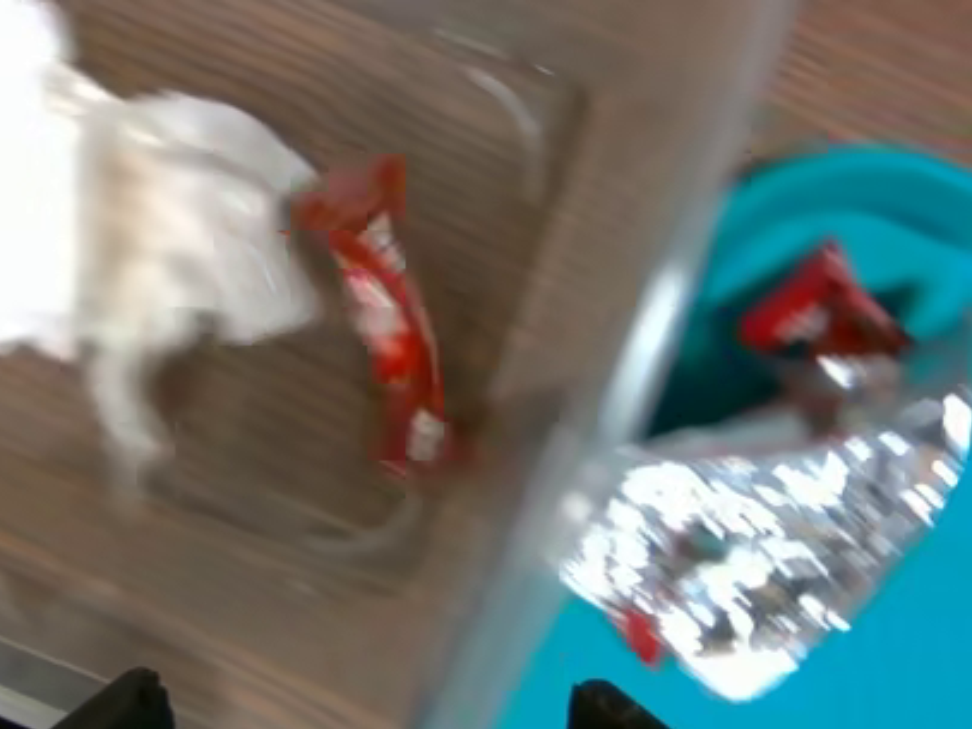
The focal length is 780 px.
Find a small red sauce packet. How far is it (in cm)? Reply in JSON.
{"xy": [349, 207], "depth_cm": 22.1}
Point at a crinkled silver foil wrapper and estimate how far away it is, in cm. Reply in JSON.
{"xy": [754, 528], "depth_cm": 19.0}
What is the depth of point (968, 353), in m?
0.171
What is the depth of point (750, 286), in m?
0.214
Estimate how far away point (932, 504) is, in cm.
18.0
